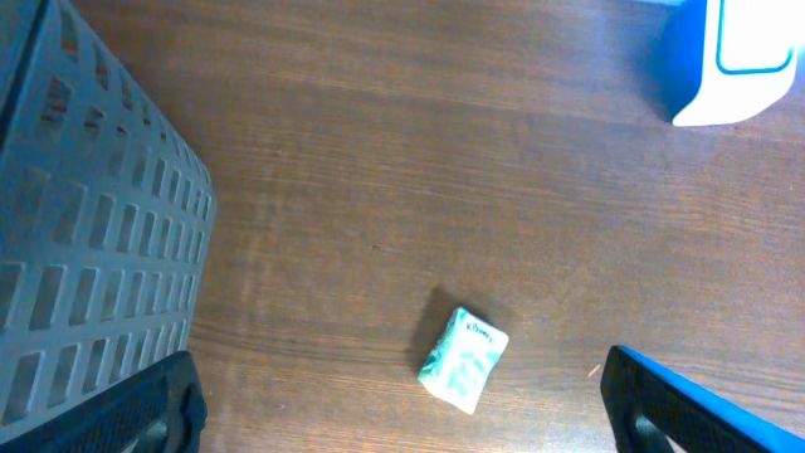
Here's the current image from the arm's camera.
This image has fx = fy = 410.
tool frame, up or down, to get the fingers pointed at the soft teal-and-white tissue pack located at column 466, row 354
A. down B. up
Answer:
A.
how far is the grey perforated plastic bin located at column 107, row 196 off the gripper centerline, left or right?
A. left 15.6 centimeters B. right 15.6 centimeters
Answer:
A.
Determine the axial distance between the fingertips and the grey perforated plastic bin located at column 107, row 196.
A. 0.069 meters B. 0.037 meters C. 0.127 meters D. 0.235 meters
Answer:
C.
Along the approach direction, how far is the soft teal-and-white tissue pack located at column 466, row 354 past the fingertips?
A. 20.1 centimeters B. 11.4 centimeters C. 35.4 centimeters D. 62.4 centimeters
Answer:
A.
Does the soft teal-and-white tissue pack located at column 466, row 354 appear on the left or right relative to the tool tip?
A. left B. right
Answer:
B.
